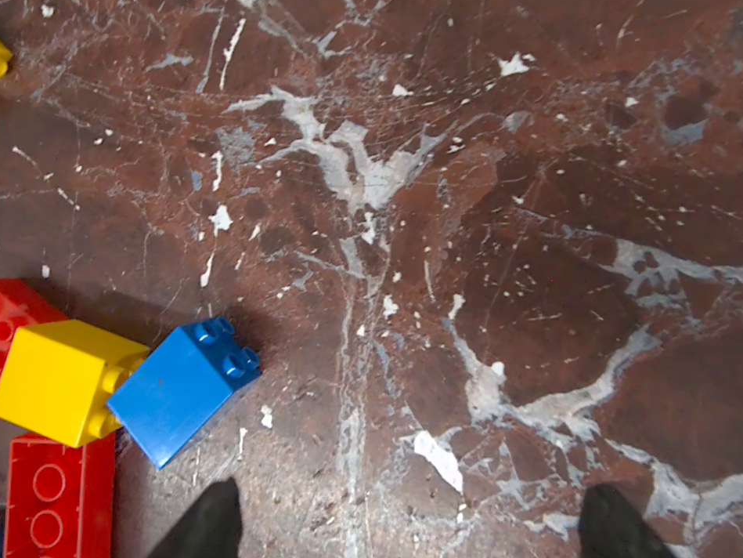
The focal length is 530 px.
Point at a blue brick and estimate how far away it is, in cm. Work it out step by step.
Location: (195, 372)
Endpoints: (153, 352), (213, 415)
Apparent size = sqrt((213 - 153)^2 + (415 - 352)^2) = 87 px
True size ≈ 3.1 cm
Depth = focal length * true size / apparent size = 530 * 3.1 / 87 = 18.9 cm
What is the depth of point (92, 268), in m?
0.24
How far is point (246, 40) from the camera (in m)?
0.24
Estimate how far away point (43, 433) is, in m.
0.20
